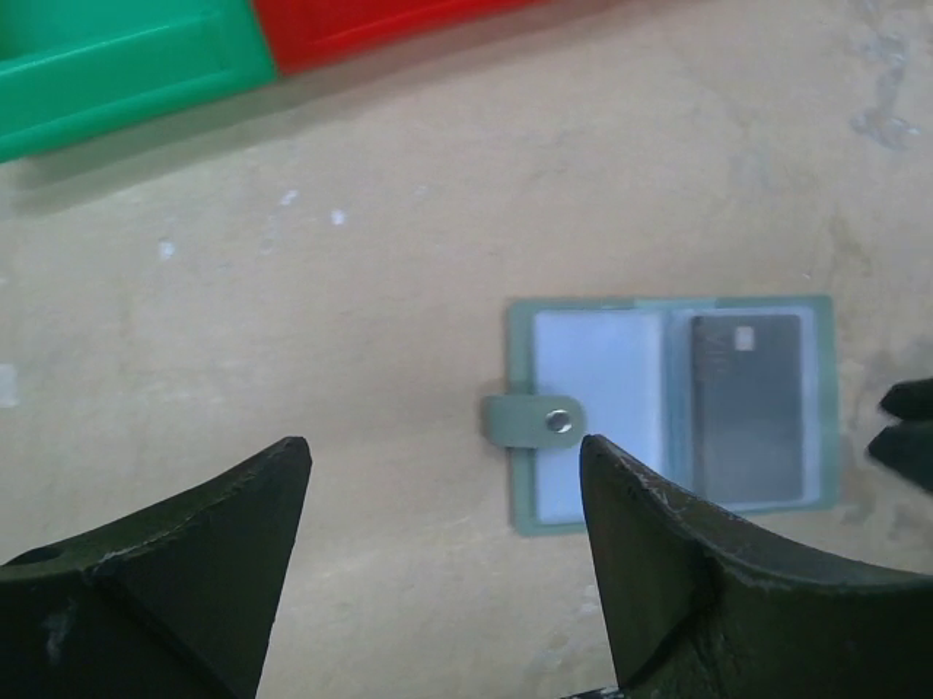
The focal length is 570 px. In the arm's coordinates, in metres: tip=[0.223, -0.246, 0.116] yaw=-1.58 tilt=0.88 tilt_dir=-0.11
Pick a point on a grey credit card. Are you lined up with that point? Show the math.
Grey credit card: pixel (747, 363)
Where the gripper would land, going straight down: (422, 420)
Gap right in the picture ≈ 0.147 m
Gap up in the picture ≈ 0.025 m
Picture right, in the arm's axes = (cos(yaw), sin(yaw)) = (cos(-1.58), sin(-1.58)) = (-0.009, -1.000)
Picture up, in the arm's axes = (-sin(yaw), cos(yaw)) = (1.000, -0.009)
Move = gap right × picture right + gap up × picture up = 0.147 × (-0.009, -1.000) + 0.025 × (1.000, -0.009) = (0.024, -0.147) m
Target = tip + move = (0.223, -0.246) + (0.024, -0.147) = (0.247, -0.393) m
Distance to move = √(0.024² + (-0.147)²) = 0.149 m
Lined up (within 0.02 m)? 0.149 ≥ 0.02, so no
